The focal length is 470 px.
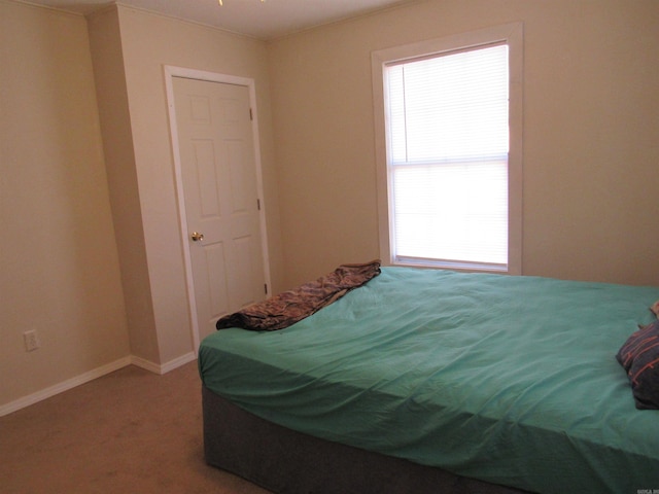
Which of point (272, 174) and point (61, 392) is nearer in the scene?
point (61, 392)

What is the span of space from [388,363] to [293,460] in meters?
0.59

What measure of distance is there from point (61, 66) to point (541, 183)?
3250 millimetres

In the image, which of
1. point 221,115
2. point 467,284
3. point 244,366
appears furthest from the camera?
point 221,115

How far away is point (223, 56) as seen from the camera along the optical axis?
12.3 ft

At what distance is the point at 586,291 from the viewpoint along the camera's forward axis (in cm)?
242

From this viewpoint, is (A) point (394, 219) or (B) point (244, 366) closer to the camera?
(B) point (244, 366)

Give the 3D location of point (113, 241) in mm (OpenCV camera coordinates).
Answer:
(-1580, -41, 3451)

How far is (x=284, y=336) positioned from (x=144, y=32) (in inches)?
93.7

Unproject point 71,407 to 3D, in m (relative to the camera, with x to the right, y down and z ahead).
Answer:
(-1.62, 1.00, 2.96)

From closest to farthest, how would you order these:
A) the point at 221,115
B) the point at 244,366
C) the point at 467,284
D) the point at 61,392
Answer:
the point at 244,366 < the point at 467,284 < the point at 61,392 < the point at 221,115

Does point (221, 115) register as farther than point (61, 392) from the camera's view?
Yes

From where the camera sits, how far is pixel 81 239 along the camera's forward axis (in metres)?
3.28

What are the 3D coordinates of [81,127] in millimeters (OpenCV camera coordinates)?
(-1707, -827, 3248)

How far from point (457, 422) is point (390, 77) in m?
2.80

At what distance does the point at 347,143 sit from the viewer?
3.85m

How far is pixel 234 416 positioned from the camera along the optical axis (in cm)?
211

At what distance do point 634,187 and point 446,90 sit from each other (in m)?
1.37

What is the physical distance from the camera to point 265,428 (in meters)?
2.00

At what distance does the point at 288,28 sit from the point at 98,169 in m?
1.85

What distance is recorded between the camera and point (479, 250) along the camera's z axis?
11.2ft

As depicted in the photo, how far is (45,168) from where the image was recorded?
10.1 feet

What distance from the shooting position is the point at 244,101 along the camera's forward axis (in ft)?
13.0
